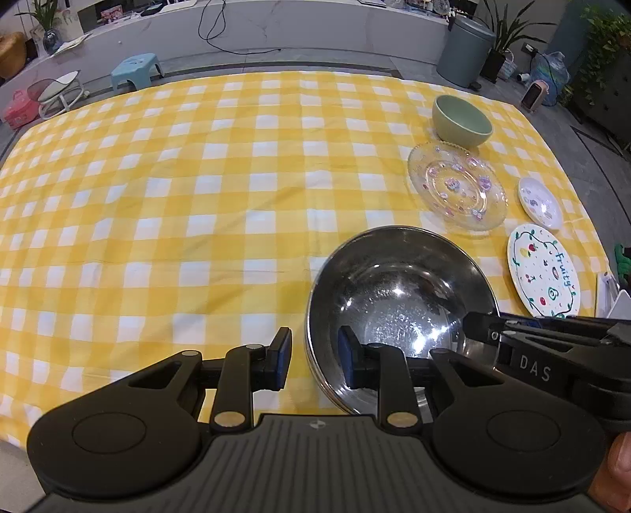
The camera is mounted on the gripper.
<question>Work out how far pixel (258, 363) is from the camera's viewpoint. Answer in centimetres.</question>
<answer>Roughly 10.2 centimetres</answer>
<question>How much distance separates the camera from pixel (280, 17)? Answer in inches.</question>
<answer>Roughly 43.5 inches</answer>
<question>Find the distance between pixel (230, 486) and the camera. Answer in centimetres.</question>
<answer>Roughly 3.9 centimetres</answer>
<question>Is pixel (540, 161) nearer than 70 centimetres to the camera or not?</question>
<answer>Yes</answer>
